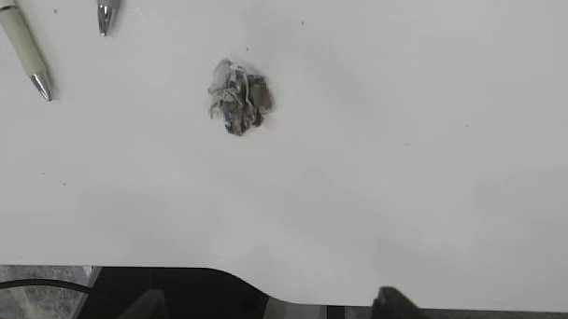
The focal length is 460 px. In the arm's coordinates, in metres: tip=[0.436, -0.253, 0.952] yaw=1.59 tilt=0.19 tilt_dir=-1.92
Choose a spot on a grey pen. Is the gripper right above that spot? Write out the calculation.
Grey pen: pixel (12, 20)
Going straight down, the gripper lands at: (309, 154)
Gap right in the picture ≈ -0.173 m
Gap up in the picture ≈ 0.073 m
Picture right, in the arm's axes = (cos(yaw), sin(yaw)) = (cos(1.59), sin(1.59)) = (-0.019, 1.000)
Picture up, in the arm's axes = (-sin(yaw), cos(yaw)) = (-1.000, -0.019)
Move = gap right × picture right + gap up × picture up = -0.173 × (-0.019, 1.000) + 0.073 × (-1.000, -0.019) = (-0.070, -0.174) m
Target = tip + move = (0.436, -0.253) + (-0.070, -0.174) = (0.366, -0.427) m
Length of the move = √((-0.070)² + (-0.174)²) = 0.188 m
Lined up (within 0.02 m)? 0.188 ≥ 0.02, so no
